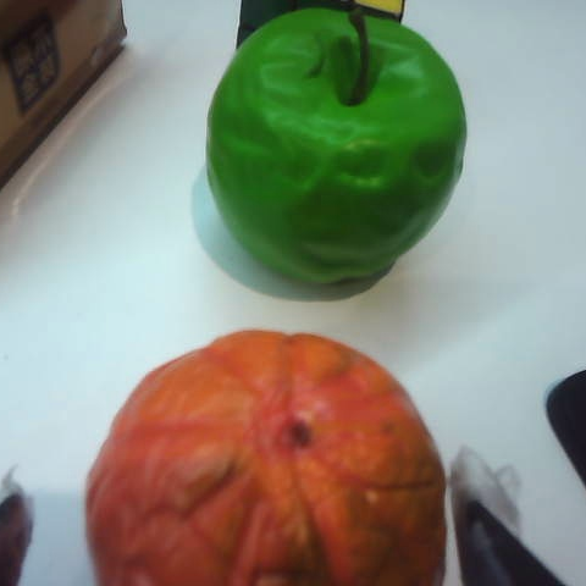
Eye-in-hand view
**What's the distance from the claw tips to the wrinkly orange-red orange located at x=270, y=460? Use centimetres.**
1.6 centimetres

